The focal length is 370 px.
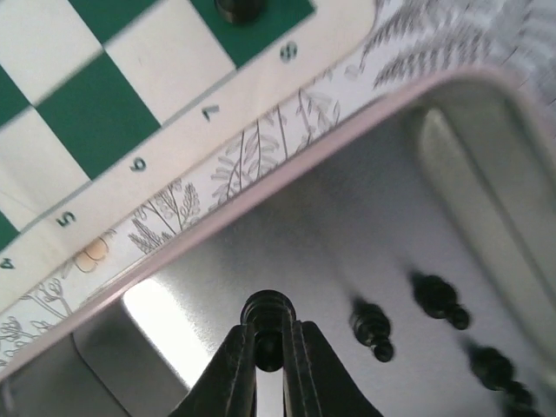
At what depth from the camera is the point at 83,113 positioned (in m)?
0.146

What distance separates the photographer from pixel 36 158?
0.148m

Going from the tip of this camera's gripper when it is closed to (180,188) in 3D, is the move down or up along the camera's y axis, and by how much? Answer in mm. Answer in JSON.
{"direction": "up", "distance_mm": 43}

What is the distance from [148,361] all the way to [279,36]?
14.6 centimetres

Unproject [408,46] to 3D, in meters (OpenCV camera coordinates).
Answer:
(0.050, -0.062, 0.144)

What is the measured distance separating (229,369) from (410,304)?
112 millimetres

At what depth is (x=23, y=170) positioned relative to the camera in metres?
0.149

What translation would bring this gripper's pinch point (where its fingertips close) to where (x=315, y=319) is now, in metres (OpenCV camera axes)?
(0.017, 0.012, 0.064)

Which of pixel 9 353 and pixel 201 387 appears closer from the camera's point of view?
pixel 201 387

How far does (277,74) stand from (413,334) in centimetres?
12.2

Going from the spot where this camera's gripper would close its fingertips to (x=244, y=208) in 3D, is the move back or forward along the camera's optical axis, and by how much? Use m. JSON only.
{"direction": "forward", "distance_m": 0.056}

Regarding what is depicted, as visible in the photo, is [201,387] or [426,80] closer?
[201,387]

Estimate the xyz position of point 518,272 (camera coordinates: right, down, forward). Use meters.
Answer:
(0.101, 0.027, 0.157)

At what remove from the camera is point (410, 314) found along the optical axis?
0.160 m

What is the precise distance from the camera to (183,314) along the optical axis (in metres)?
0.158

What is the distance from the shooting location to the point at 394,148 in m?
0.149

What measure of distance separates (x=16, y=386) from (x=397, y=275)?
14.5 centimetres

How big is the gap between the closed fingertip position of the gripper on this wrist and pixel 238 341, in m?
0.018

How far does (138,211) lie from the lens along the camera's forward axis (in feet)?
0.502

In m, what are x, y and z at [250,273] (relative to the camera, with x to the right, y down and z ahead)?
(-0.011, 0.027, 0.155)

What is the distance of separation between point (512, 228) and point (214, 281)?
12.6 cm

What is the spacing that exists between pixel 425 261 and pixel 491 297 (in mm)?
33

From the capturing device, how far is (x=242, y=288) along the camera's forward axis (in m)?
0.156

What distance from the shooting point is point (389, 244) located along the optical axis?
0.154 metres

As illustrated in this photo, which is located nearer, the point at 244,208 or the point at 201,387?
the point at 201,387
